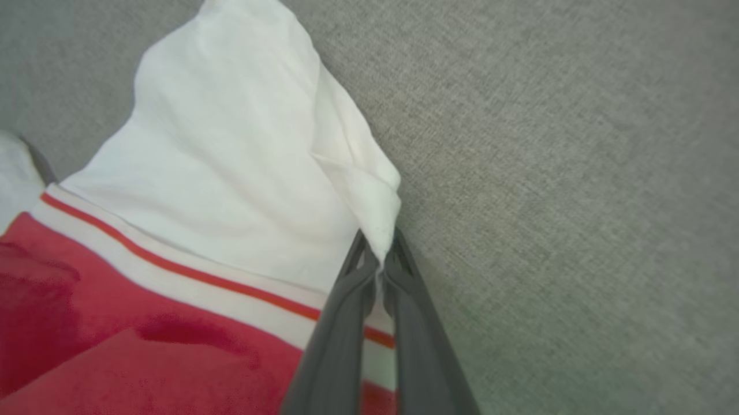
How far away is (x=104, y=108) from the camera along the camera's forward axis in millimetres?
119

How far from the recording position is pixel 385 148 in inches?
3.89

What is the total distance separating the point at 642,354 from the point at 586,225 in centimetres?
4.3

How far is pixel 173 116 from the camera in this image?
0.109 m

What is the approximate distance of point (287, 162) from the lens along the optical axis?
4.05 inches

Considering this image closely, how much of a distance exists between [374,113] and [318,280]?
0.062 meters

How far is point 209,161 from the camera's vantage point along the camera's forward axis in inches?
4.22

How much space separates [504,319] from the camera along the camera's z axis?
0.090 m

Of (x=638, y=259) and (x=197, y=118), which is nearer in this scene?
(x=638, y=259)

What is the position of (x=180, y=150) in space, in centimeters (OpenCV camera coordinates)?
(-7.4, -2.2, 11.0)

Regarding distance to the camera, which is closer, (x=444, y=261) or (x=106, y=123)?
(x=444, y=261)

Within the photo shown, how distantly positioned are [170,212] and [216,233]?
0.021 m

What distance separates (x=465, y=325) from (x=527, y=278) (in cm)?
2.5

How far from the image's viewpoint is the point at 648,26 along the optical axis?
0.303ft

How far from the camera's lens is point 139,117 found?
114 mm

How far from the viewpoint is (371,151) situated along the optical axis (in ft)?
0.320

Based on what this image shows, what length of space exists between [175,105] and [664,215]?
0.175 m

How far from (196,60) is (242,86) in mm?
24

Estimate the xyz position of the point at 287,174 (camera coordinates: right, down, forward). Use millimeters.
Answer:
(-29, -11, 103)

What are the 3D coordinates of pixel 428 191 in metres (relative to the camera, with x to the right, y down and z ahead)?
(0.020, -0.005, 0.096)
